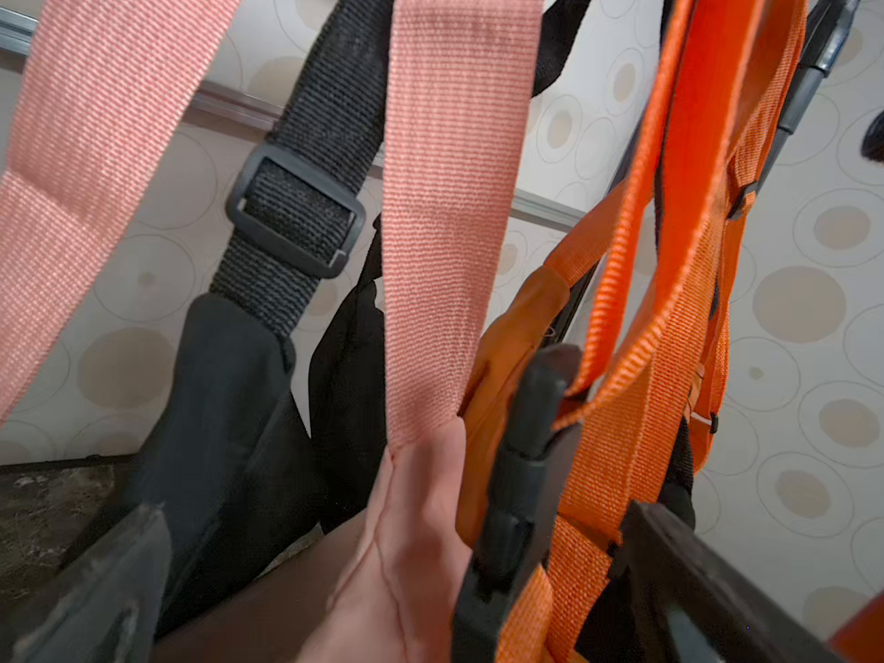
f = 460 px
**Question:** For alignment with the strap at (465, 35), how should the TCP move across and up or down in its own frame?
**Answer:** 1.7cm right, 8.6cm up.

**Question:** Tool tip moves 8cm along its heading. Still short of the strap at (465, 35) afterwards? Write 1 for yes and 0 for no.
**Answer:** 0

